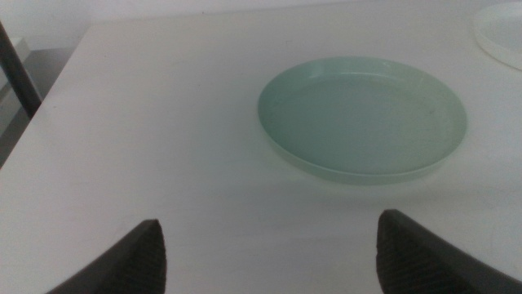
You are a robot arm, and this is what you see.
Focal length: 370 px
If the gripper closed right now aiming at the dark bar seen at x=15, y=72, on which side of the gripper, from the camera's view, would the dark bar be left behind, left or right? Left
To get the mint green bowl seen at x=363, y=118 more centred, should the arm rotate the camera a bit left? No
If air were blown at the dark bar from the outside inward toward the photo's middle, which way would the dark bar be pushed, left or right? Right
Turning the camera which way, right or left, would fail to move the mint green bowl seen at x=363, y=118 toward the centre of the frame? Left
